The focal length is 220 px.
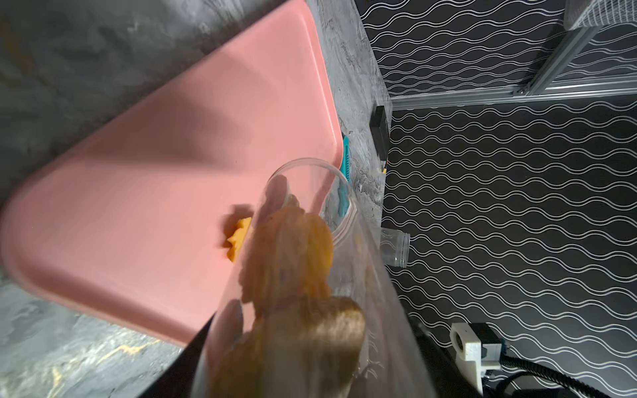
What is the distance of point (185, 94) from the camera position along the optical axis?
0.484ft

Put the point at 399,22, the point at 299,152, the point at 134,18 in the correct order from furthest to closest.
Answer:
1. the point at 399,22
2. the point at 299,152
3. the point at 134,18

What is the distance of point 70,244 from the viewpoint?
4.16 inches

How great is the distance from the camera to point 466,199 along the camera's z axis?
0.725m

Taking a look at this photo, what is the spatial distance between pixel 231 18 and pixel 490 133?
0.838 meters

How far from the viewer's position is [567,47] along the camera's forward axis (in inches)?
19.47

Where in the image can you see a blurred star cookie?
(238, 238)

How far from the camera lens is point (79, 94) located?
0.105 meters

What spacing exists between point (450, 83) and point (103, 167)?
2.816 ft

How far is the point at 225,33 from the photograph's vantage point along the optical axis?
17.1 cm

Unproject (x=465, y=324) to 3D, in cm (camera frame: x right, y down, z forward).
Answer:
(22.6, 19.0, 33.1)

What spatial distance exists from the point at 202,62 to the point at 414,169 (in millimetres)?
796

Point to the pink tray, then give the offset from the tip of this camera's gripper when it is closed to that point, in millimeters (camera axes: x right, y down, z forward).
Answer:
(155, 165), offset (-96, -64, 40)

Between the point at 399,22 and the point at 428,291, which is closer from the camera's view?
the point at 399,22

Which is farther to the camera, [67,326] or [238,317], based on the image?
[67,326]

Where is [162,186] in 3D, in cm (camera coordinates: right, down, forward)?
(-9.4, -0.1, 13.9)

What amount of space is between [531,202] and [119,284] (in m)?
0.911

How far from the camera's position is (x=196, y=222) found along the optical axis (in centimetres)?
16.1

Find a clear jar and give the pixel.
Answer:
(344, 220)

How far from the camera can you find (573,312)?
22.78 inches
